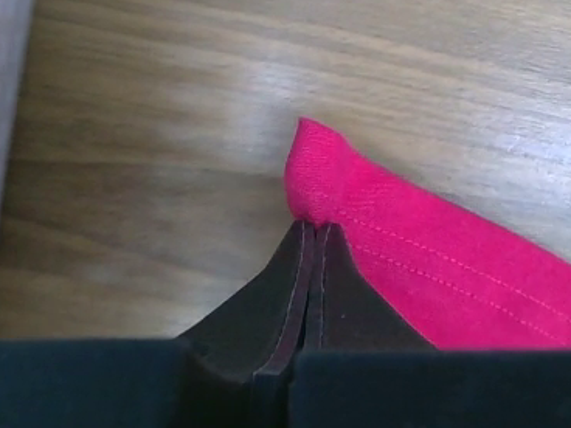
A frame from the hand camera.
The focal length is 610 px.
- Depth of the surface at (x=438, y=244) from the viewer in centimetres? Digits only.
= 16.8
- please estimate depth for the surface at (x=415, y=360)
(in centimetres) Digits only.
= 3.3
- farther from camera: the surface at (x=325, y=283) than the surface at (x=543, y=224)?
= Nope
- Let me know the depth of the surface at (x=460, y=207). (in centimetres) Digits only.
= 16.5
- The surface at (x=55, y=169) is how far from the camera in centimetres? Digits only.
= 17.3
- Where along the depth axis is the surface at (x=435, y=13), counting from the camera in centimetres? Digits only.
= 15.4
